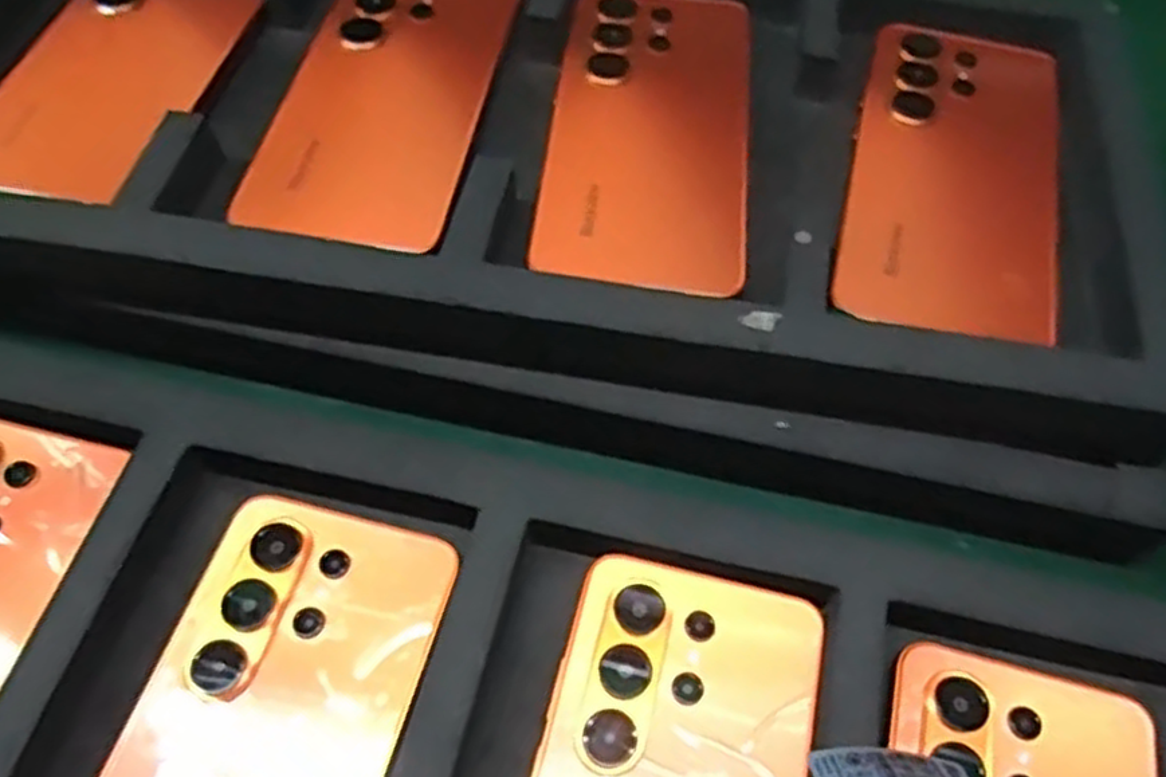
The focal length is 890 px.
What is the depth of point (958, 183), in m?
0.342
